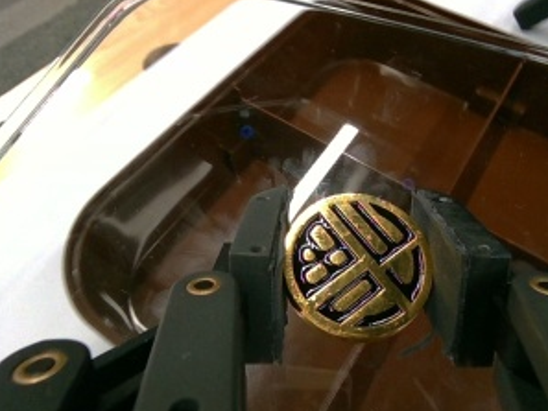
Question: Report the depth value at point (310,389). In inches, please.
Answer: I'd say 7.7 inches.

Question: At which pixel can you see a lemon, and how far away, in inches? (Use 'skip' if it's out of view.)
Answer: skip

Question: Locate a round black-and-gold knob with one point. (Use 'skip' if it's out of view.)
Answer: (357,266)

